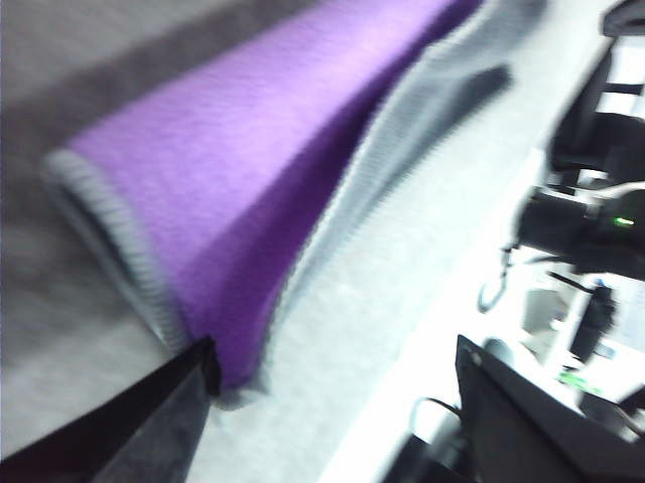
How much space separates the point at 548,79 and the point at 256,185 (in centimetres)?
37.7

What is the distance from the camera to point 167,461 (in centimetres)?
9.3

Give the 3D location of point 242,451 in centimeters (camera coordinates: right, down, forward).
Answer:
(-4.2, 9.6, 20.9)

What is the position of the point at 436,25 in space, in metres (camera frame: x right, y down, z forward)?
(0.043, -0.091, 0.195)

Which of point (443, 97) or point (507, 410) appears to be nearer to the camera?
point (507, 410)

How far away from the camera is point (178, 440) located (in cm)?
9.7

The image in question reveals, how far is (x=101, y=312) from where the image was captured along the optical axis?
0.423 ft

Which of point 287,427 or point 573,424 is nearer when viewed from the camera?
point 573,424

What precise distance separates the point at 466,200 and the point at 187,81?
0.26 meters

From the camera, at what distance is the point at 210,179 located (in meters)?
0.13

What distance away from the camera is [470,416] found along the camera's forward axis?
110mm

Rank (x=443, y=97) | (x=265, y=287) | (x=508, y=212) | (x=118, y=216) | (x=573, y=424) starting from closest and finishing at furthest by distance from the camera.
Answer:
(x=573, y=424) < (x=118, y=216) < (x=265, y=287) < (x=443, y=97) < (x=508, y=212)

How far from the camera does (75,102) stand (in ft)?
0.35

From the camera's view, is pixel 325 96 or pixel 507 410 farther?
pixel 325 96

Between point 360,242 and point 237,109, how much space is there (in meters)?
0.12

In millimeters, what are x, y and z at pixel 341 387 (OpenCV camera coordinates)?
(3, 88, 273)

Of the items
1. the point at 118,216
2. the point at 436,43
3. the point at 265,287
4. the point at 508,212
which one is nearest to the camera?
the point at 118,216

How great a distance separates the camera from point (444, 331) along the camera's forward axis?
1.354ft

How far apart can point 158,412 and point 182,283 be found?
0.159 feet

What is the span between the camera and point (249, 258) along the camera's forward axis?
0.15m

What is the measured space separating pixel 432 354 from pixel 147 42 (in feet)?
1.16

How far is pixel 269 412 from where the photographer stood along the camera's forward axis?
217 mm

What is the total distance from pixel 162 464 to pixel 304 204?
0.09 meters
